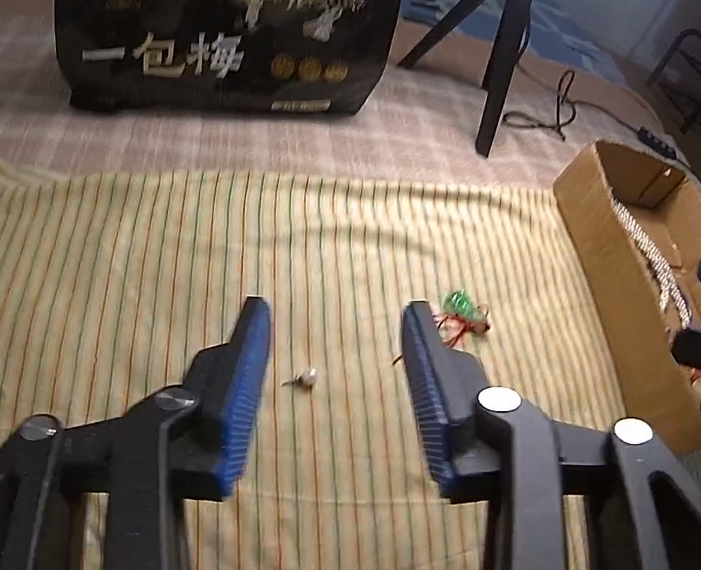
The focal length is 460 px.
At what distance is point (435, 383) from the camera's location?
0.299 ft

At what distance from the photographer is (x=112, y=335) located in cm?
20.9

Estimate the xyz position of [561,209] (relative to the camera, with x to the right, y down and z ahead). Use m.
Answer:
(0.182, -0.059, 0.363)

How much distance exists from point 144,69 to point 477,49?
0.41 m

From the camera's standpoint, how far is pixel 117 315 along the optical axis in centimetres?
21.5

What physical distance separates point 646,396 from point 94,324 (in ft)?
1.10

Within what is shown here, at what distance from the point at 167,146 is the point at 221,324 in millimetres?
133

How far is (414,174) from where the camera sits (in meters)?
0.34

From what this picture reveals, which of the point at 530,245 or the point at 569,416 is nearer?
the point at 569,416

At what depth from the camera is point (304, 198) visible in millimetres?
289

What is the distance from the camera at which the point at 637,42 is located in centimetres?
170.7

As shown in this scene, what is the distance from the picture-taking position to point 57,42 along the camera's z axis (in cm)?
21.8

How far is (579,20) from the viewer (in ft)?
5.30

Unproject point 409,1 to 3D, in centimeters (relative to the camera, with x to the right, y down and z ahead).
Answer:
(8.7, -39.1, 55.0)

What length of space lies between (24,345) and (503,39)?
15.89 inches

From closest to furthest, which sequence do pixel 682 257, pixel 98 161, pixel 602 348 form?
pixel 98 161 → pixel 602 348 → pixel 682 257

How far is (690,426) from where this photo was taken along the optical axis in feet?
0.72

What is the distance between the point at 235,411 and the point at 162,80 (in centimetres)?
26.6

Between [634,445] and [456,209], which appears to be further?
[456,209]

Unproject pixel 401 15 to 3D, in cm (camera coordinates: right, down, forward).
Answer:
(7.0, -34.2, 51.5)

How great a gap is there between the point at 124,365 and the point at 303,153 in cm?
19.0

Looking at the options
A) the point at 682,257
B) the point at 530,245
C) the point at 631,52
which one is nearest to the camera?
the point at 530,245

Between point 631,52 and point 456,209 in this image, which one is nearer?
point 456,209
